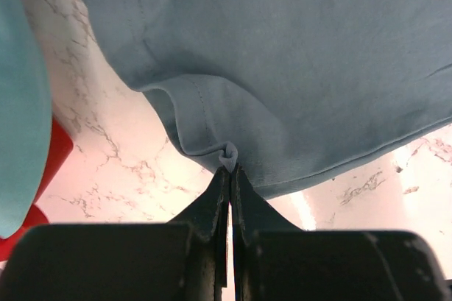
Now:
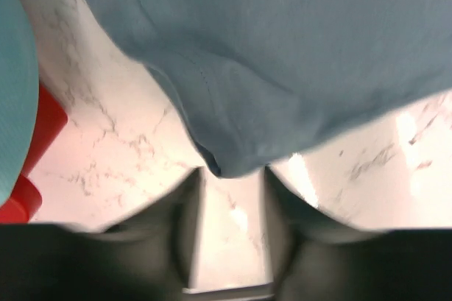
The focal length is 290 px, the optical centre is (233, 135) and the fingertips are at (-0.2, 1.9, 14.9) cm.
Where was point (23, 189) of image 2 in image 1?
[33, 216]
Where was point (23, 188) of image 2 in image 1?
[33, 215]
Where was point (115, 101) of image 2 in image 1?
[119, 129]
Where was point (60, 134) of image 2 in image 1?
[66, 160]
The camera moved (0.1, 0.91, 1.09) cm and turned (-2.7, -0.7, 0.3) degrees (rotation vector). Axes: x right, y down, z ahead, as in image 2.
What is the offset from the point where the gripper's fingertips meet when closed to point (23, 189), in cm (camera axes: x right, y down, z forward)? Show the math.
Same point in image 1: (33, 216)
Lens distortion: small
Without the rotation = (33, 216) rotated by (2.7, 0.7, -0.3) degrees = (41, 202)
Disparity in x = 41 - 23 = 18 px
Pixels from centre = 41 - 233 = -192 px
Depth = (focal length · move right - pixels from centre · move ahead) / disparity = (290 · 0.1 - (-192) · 1.09) / 18 = (29 - (-209.28)) / 18 = 238.28 / 18 = 13.2 cm
Right of the camera = (x - centre x) · depth / focal length = (23 - 233) · 13.2 / 290 = -9.6 cm
Down from the camera = (y - centre y) · depth / focal length = (189 - 135) · 13.2 / 290 = 2.5 cm
From the fingertips = (right, down, depth) - fingertips = (-9.6, 2.5, 13.2) - (-0.2, 1.9, 14.9) = (-9.4, 0.6, -1.7) cm
Between the fingers? no
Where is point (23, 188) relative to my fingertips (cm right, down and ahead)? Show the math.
Same point in image 1: (33, 215)
Lens distortion: small
Without the rotation = (33, 215) rotated by (2.7, 0.7, -0.3) degrees = (41, 201)
Disparity in x = 41 - 23 = 18 px
Pixels from centre = 41 - 233 = -192 px
Depth = (focal length · move right - pixels from centre · move ahead) / disparity = (290 · 0.1 - (-192) · 1.09) / 18 = (29 - (-209.28)) / 18 = 238.28 / 18 = 13.2 cm
Right of the camera = (x - centre x) · depth / focal length = (23 - 233) · 13.2 / 290 = -9.6 cm
Down from the camera = (y - centre y) · depth / focal length = (188 - 135) · 13.2 / 290 = 2.4 cm
From the fingertips = (right, down, depth) - fingertips = (-9.6, 2.4, 13.2) - (-0.2, 1.9, 14.9) = (-9.4, 0.5, -1.7) cm
Between the fingers? no
